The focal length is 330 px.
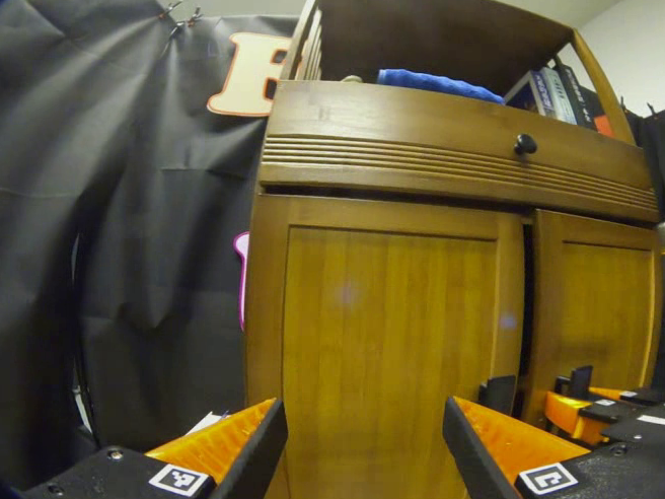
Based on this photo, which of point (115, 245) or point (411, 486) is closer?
point (411, 486)

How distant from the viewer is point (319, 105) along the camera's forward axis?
12.07 inches

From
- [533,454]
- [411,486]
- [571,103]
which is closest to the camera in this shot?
[533,454]

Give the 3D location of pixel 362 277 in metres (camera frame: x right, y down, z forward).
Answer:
(0.026, 0.028, 0.281)

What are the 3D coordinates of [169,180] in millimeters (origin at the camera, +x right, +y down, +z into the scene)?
(-323, -154, 570)

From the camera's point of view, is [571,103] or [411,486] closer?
[411,486]

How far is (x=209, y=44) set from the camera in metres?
0.642

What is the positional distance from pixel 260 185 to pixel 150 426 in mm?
601

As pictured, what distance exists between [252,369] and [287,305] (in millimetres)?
73

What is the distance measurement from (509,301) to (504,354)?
0.061 m

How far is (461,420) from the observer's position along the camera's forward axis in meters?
0.118

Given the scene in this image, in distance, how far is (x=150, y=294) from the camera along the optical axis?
0.524 meters

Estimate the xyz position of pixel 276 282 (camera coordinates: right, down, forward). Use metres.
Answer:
(-0.049, 0.032, 0.275)

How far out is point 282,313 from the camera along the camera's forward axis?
27.1 centimetres

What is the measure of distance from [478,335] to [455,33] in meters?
0.696

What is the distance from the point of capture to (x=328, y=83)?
31.5 centimetres

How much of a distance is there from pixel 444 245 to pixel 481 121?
0.176m

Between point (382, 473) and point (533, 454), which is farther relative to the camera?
point (382, 473)

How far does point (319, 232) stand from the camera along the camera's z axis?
0.932 ft

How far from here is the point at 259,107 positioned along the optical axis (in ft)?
2.170

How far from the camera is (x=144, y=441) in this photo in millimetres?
481

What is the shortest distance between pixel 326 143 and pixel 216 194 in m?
0.386

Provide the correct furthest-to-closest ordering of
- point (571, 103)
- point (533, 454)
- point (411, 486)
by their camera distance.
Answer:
1. point (571, 103)
2. point (411, 486)
3. point (533, 454)
